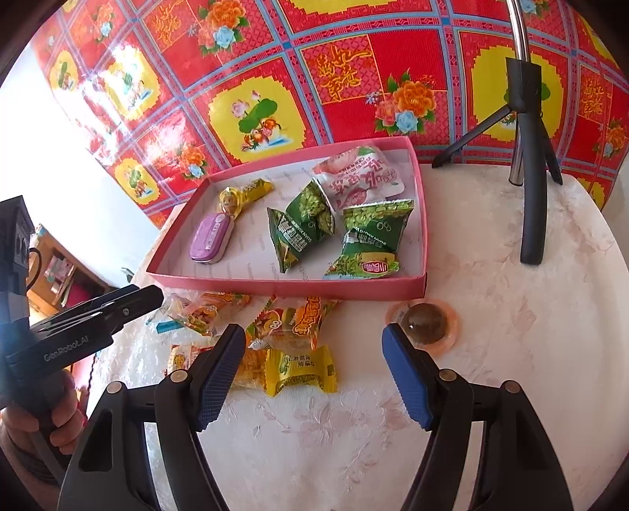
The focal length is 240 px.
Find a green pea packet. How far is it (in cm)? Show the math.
Position in the image: (306, 222)
Edges: (273, 242), (330, 205)
Span in the image = √((330 − 273)² + (242 − 205)²) = 68 px
Real span ≈ 5.5 cm
Depth = focal length × real span / span in the image = 240 × 5.5 / 68 = 19.4 cm
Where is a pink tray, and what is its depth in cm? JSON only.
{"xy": [171, 267], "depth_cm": 26.2}
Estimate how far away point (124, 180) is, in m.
0.34
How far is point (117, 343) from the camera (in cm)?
22.4
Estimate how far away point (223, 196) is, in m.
0.27
